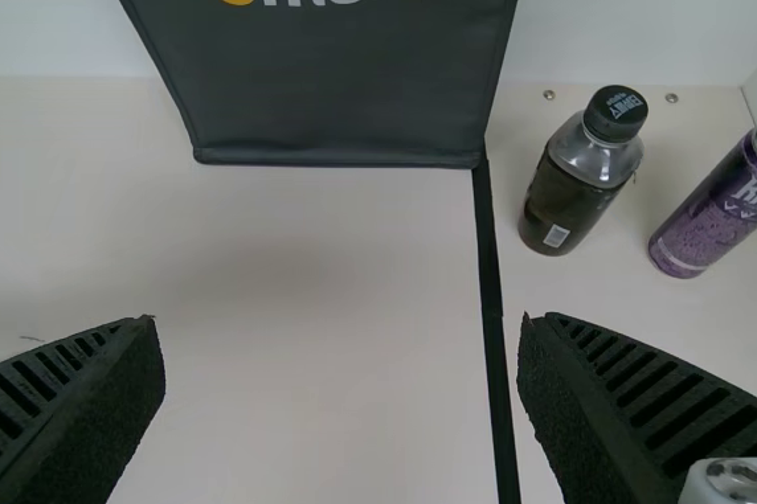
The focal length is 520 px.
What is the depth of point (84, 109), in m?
0.569
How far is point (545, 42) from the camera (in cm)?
55.8
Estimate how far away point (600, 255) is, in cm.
50.4
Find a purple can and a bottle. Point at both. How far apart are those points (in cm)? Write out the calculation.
Purple can: at (755, 183), depth ≈ 37.1 cm
Bottle: at (593, 154), depth ≈ 38.3 cm
Offset across the image ≈ 11.5 cm
Depth offset = 38.3 − 37.1 = 1.2 cm
Distance = √(offset across the image² + depth offset²) = √(11.5² + 1.2²) = 11.6 cm
